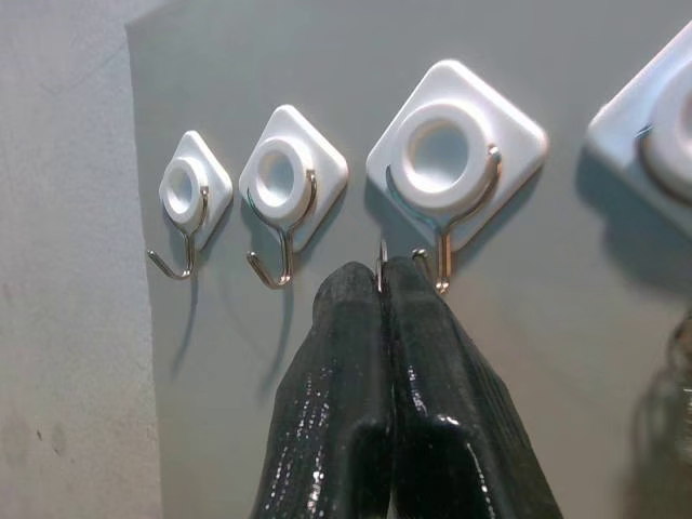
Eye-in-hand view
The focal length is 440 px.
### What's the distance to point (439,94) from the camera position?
Somewhere near 11.9 centimeters.

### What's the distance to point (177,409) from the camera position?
Somewhere near 22.4 centimeters.

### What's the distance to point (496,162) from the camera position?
Somewhere near 11.2 centimeters.

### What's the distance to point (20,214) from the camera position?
Somewhere near 32.7 centimeters.

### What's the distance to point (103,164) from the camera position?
Somewhere near 24.8 centimeters.

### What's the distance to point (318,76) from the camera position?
Somewhere near 15.1 centimeters.

